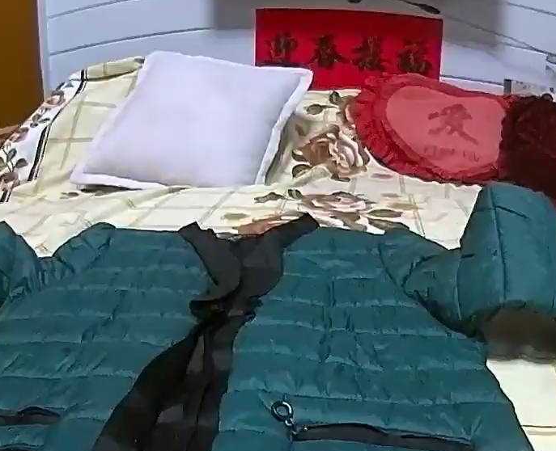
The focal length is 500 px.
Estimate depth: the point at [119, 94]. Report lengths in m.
~1.159 m
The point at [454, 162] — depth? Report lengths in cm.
~116.2 cm
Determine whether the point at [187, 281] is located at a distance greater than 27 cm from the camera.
yes
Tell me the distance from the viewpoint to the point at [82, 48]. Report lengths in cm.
~134.0 cm
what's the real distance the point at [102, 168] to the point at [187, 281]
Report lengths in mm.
~605 mm
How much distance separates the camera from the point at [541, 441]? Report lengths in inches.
~11.4 in
